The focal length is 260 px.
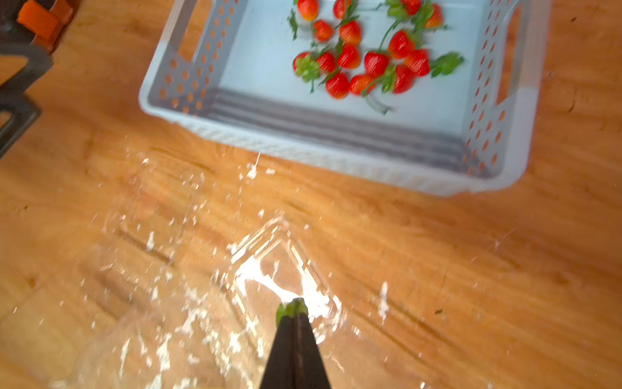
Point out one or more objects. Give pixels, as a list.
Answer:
- clear container (277, 268)

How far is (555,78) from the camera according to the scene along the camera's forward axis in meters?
0.243

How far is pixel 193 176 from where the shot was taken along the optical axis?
0.292m

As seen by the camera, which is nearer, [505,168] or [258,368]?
[505,168]

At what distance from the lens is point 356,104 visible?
0.272m

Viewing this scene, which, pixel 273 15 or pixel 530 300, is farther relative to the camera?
pixel 273 15

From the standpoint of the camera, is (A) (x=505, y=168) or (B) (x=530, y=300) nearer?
(A) (x=505, y=168)

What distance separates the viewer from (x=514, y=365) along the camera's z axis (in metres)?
0.210

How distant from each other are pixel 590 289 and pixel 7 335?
23.44 inches

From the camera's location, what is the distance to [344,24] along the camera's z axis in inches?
10.92

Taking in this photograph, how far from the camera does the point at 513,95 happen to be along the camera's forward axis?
0.562 feet

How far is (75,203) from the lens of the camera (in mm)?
316

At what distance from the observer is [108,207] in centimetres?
30.5

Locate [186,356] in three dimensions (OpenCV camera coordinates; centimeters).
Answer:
(-12.5, 15.1, 25.4)

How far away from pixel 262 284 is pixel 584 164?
11.71 inches

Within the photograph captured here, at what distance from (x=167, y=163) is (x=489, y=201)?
13.45 inches

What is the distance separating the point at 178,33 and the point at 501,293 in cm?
36.1

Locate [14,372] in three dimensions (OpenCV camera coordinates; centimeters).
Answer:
(-34.5, 19.3, 28.3)
